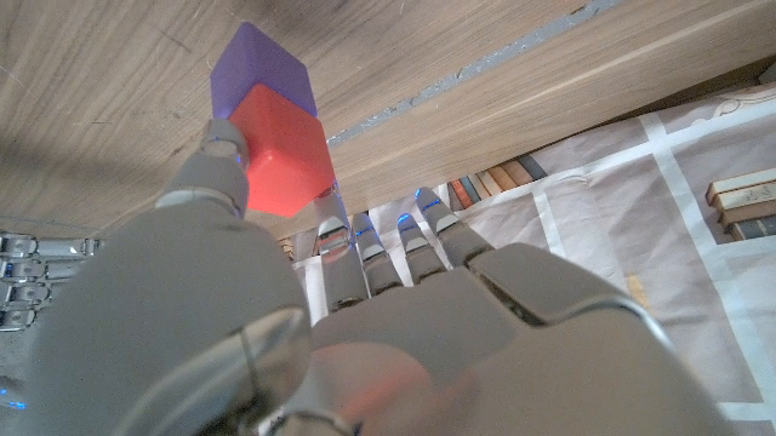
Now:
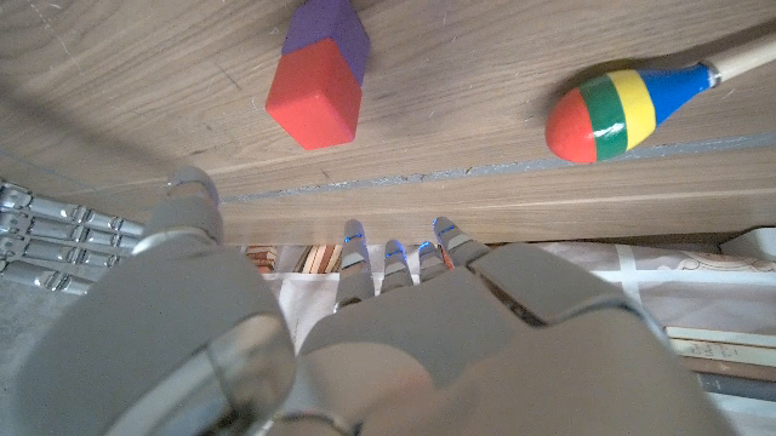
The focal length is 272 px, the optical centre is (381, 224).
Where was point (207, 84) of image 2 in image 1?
[155, 57]
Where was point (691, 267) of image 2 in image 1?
[730, 109]
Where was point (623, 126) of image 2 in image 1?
out of view
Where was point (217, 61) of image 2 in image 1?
[153, 20]
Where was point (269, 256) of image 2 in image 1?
[286, 248]
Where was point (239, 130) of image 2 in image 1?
[207, 107]
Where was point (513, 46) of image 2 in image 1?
out of view
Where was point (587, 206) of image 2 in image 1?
[598, 77]
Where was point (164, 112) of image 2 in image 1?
[126, 111]
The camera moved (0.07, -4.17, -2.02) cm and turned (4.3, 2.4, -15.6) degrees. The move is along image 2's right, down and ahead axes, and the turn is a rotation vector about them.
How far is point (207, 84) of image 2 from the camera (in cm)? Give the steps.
In image 1: (155, 57)
Lens distortion: small, but non-square pixels can throw off triangulation
Depth by eye: about 26.2 cm
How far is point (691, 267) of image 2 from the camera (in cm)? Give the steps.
In image 1: (730, 109)
Lens distortion: small, but non-square pixels can throw off triangulation
Depth by eye: about 38.8 cm
